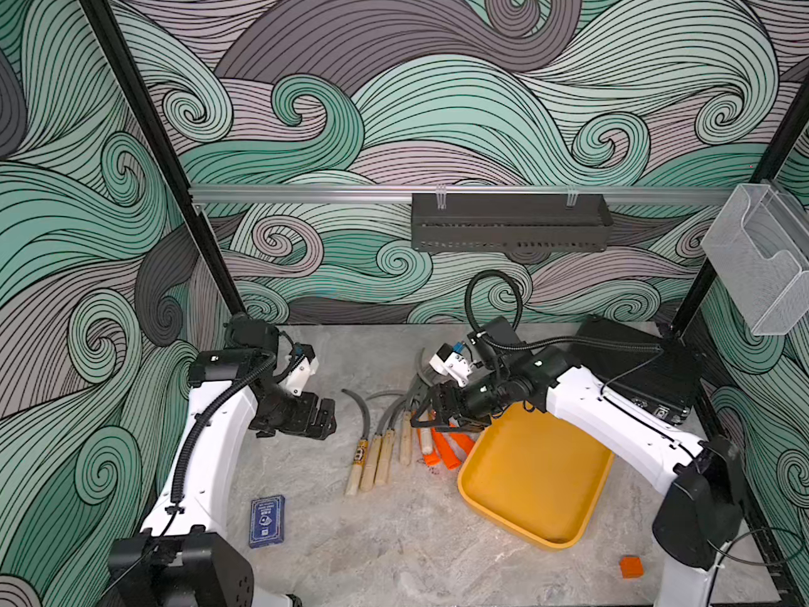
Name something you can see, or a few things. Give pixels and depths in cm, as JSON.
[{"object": "blue playing card box", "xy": [268, 513], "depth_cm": 88.4}]
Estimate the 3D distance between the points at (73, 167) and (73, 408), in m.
0.368
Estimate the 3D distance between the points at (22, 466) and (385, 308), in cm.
79.1
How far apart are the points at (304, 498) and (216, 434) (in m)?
0.490
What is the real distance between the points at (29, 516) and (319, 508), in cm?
44.0
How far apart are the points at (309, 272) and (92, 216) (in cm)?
47.6
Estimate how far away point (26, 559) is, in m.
0.621
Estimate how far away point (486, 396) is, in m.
0.691
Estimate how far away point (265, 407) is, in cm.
63.3
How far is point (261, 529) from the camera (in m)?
0.863
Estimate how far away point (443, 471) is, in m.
0.962
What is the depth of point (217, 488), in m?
0.458
